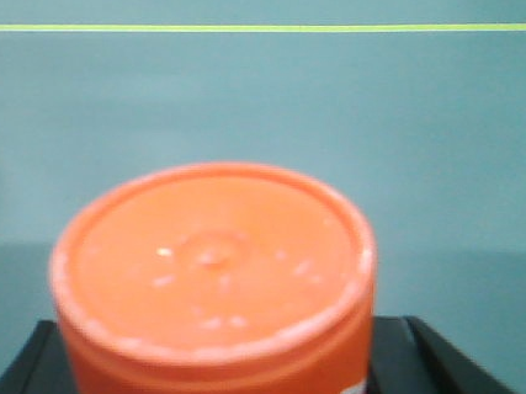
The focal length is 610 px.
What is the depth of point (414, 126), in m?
1.94
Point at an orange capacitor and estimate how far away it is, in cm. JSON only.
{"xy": [214, 326], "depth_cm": 8.9}
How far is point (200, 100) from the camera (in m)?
2.12
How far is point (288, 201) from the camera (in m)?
0.11
